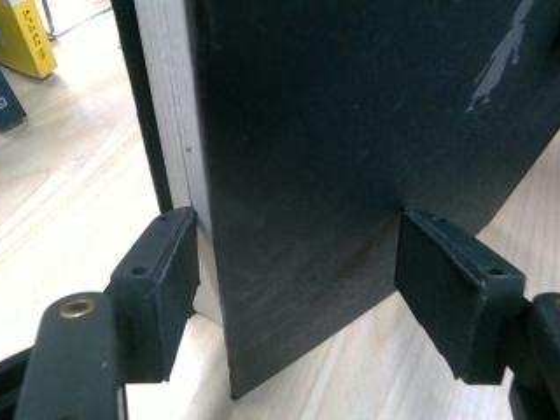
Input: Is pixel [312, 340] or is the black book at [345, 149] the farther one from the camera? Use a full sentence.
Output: Of pixel [312, 340] and the black book at [345, 149], the one sitting further away is pixel [312, 340].
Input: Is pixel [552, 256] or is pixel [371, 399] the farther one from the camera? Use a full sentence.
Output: Of pixel [552, 256] and pixel [371, 399], the one sitting further away is pixel [552, 256].
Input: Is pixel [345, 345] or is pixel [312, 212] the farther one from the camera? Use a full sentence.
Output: Of pixel [345, 345] and pixel [312, 212], the one sitting further away is pixel [345, 345].
